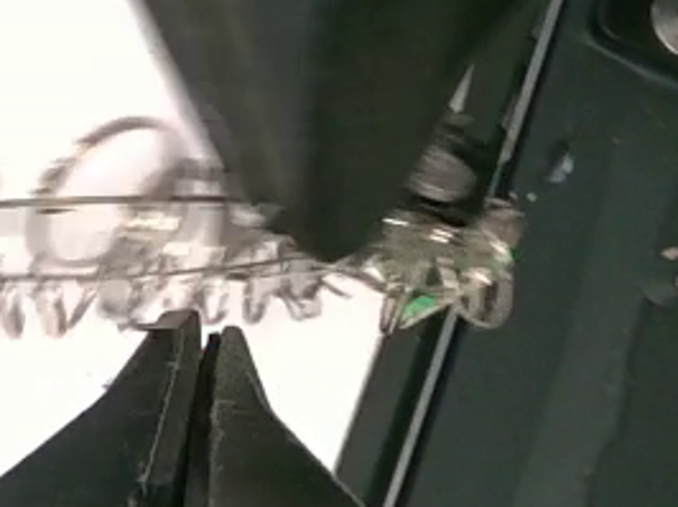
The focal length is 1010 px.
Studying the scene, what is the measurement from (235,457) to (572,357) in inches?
12.18

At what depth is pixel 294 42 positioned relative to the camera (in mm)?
82

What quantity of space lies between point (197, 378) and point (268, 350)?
241 mm

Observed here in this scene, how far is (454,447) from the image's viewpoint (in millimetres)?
368

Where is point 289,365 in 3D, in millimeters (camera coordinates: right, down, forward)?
(-18, 40, 357)

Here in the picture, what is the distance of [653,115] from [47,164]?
238mm

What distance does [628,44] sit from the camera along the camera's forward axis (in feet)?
1.341

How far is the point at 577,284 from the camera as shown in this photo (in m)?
0.391

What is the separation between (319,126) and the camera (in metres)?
0.092

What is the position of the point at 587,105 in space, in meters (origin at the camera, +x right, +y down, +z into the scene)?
(0.097, -0.058, 0.405)

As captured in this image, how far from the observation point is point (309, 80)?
0.086m

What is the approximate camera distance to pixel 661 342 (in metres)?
0.395

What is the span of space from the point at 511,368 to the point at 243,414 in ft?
0.936

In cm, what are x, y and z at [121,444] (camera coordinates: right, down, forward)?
(-2.1, 1.8, 9.4)

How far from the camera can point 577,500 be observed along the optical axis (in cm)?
37.5

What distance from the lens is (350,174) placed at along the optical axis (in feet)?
0.335
